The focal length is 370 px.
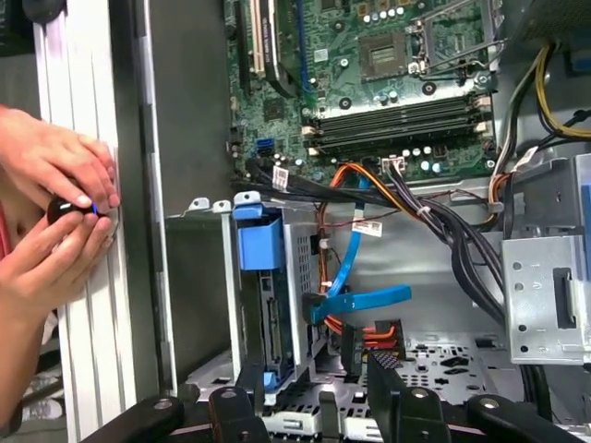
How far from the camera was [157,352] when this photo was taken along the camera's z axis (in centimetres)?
22.9

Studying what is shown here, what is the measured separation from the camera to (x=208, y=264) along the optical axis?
32.1cm

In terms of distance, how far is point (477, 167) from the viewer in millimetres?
313

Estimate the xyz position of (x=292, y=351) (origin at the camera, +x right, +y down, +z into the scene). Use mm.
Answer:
(-1, 80, 233)

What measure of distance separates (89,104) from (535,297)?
51.8cm

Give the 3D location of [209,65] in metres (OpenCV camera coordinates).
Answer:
(-0.079, -0.151, 0.344)

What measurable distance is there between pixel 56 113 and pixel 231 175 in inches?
11.85

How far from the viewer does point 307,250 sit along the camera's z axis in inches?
10.62

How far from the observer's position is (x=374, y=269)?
35.8 cm

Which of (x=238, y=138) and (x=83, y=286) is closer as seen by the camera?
(x=238, y=138)

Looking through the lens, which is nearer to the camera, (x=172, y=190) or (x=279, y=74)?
(x=172, y=190)

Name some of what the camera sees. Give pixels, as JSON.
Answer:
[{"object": "blue data cable", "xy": [355, 299]}]

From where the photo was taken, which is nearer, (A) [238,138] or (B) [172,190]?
(B) [172,190]

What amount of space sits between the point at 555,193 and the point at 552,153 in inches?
5.41

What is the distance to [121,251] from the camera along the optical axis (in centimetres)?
45.3

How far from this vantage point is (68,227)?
1.323 ft

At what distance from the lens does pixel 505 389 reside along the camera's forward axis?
22.8 cm

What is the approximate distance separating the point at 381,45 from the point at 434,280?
0.727ft
